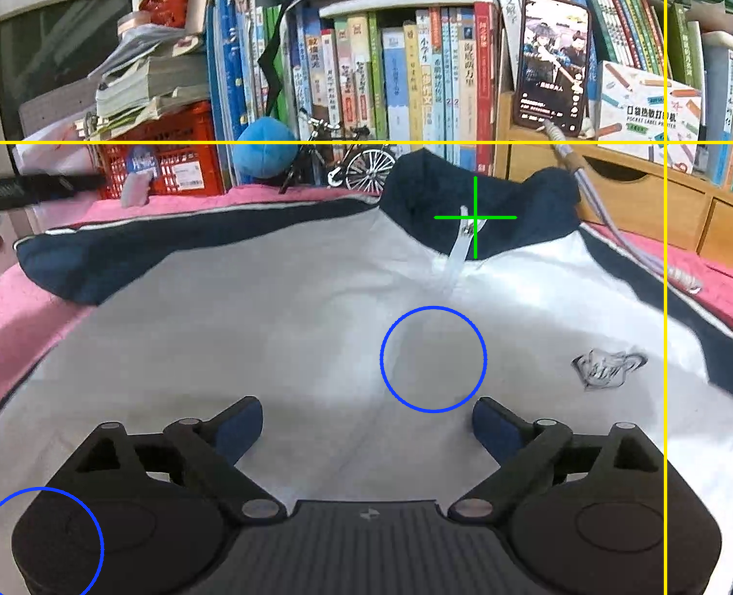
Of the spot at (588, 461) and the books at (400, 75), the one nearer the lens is the spot at (588, 461).
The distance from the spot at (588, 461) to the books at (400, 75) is 17in.
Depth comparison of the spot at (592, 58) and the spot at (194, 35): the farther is the spot at (194, 35).
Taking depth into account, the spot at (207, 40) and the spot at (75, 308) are 14in apart.
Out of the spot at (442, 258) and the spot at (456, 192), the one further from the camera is the spot at (456, 192).
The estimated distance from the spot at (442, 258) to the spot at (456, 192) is 4in.
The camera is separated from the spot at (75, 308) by 11in.
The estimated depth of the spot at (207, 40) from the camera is 14in.
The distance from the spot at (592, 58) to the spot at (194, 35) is 19in.
